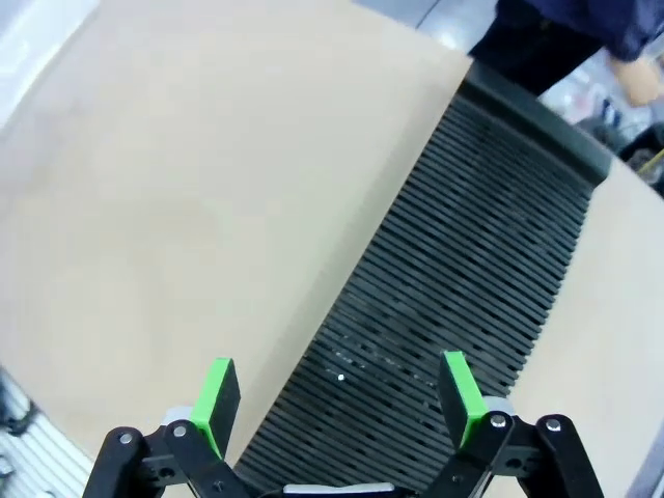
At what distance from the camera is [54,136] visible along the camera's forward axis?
34.8 centimetres

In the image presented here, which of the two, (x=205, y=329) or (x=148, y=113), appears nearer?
(x=205, y=329)

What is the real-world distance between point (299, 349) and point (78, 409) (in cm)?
25.2

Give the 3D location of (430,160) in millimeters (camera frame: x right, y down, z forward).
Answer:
(88, -88, 324)

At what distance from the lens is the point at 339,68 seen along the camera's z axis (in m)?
0.361

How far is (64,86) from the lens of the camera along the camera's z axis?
1.176 feet

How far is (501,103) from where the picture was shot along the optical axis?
31.3 cm

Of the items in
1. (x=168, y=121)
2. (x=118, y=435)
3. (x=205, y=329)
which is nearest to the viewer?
(x=118, y=435)

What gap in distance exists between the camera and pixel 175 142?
0.346m

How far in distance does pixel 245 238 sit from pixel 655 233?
477 mm

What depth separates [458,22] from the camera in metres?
1.254

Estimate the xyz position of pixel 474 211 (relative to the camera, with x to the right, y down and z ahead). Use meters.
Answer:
(0.127, -0.042, 0.317)

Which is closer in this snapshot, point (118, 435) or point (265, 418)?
point (118, 435)

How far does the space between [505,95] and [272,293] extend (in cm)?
28.8

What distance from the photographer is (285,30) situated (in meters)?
0.369

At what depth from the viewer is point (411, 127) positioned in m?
0.351

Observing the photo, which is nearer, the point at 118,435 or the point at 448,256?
the point at 118,435

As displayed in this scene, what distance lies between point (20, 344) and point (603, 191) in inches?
27.28

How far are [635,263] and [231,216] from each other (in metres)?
0.445

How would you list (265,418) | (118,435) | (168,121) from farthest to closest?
(168,121)
(265,418)
(118,435)

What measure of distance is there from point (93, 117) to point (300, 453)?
0.418 metres

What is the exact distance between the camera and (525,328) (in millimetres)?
302

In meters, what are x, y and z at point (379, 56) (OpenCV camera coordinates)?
(0.050, -0.219, 0.364)
